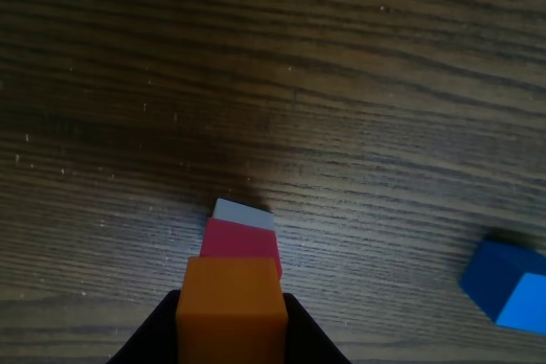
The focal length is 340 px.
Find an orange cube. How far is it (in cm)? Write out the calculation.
Pixel: (230, 312)
Endpoints: (176, 316), (287, 316)
Size in pixels = 287 - 176 = 111 px
Actual size: about 2.5 cm
Distance = focal length * actual size / size in pixels = 340 * 2.5 / 111 = 7.7 cm
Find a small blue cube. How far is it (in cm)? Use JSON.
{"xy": [514, 282], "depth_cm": 13.3}
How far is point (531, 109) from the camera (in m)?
0.13
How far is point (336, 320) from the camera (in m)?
0.17
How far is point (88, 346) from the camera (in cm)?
18.5
